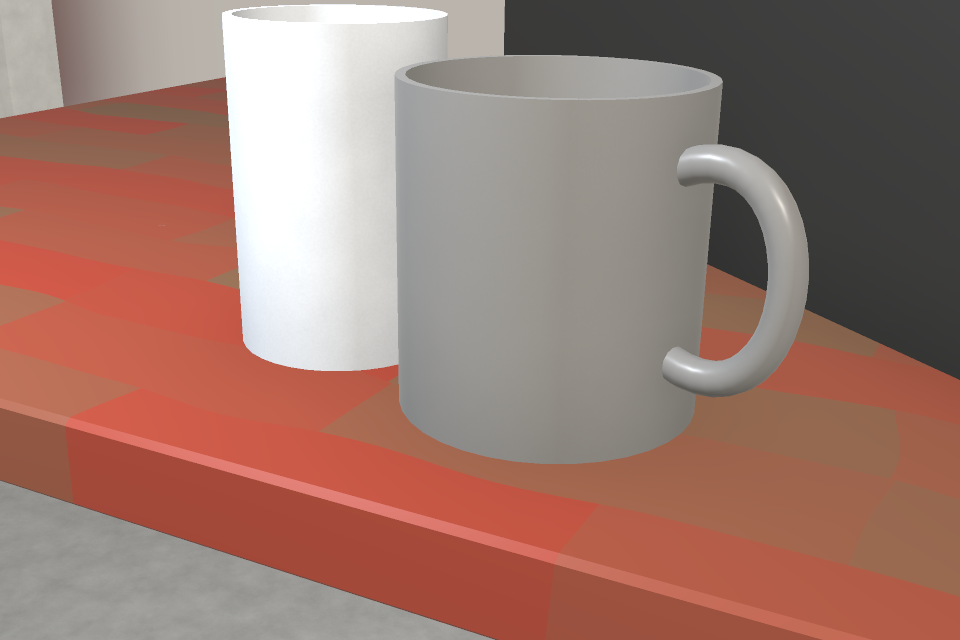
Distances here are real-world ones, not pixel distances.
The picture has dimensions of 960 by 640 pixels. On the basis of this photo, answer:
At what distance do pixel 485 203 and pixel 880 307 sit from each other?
0.178 m

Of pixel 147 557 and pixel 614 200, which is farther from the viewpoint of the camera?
pixel 147 557

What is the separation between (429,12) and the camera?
14.74 inches

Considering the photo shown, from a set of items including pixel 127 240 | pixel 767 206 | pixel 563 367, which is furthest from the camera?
pixel 127 240

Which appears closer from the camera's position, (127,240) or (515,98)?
(515,98)

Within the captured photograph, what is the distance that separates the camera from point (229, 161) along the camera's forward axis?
66.6cm

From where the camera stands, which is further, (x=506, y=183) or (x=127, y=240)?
(x=127, y=240)

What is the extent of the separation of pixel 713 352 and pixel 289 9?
0.621 feet

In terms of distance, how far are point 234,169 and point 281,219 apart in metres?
0.028

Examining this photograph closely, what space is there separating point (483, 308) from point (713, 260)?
0.209 metres

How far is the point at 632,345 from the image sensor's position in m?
0.297

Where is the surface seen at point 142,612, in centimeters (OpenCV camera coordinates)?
(-55.7, 48.2, 182.9)

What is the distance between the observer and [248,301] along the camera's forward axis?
1.221ft

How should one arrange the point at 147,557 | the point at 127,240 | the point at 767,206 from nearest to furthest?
1. the point at 767,206
2. the point at 127,240
3. the point at 147,557

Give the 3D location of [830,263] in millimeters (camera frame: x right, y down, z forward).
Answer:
(130, -21, 411)

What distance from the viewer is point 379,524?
0.283 metres

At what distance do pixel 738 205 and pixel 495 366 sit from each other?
198 mm

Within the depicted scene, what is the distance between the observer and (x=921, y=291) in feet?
1.225

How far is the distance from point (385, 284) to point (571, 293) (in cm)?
8.9

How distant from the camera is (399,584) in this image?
28.6 cm

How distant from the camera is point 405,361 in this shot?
32.6 centimetres

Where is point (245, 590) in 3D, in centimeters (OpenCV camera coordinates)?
(-40.0, 46.1, 189.2)

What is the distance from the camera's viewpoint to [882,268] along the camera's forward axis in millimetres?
388
